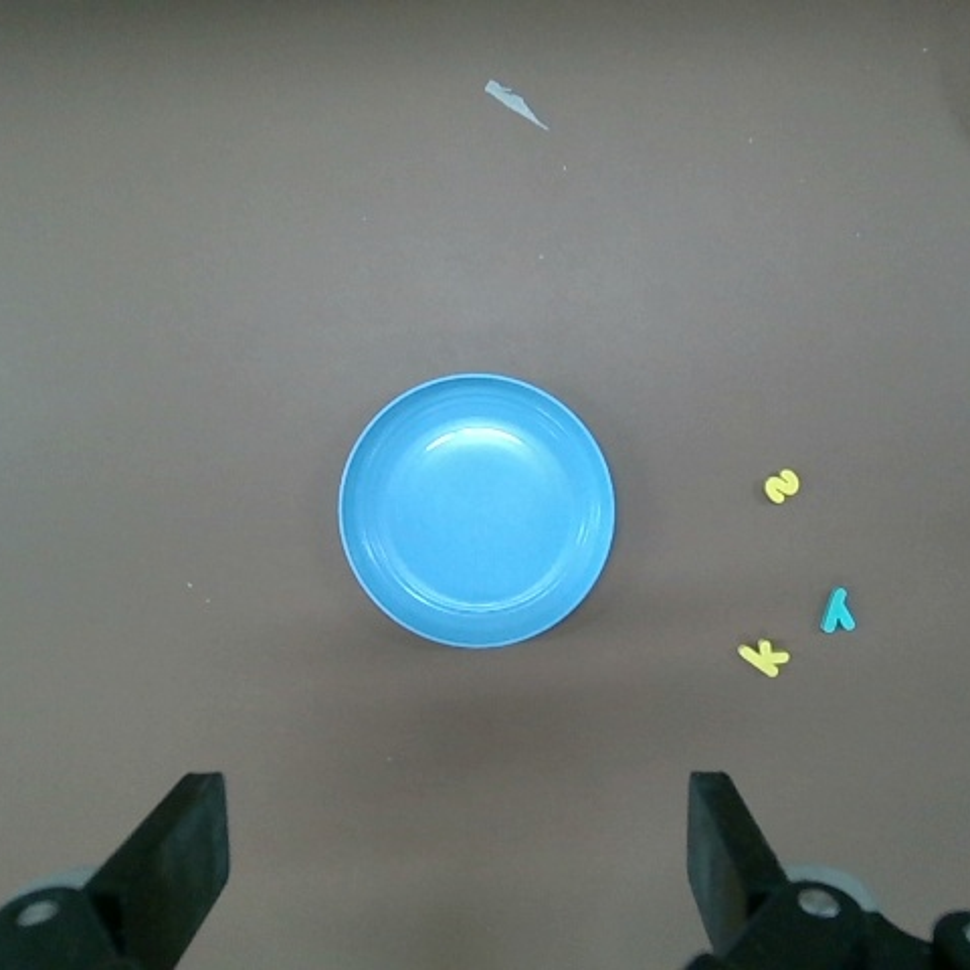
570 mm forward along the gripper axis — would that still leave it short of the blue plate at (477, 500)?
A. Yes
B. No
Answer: B. No
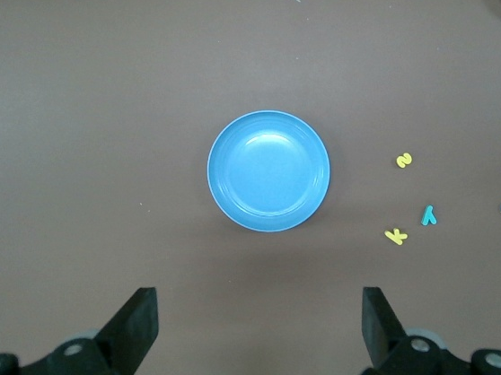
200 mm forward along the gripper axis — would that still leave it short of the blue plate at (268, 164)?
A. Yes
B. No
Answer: A. Yes
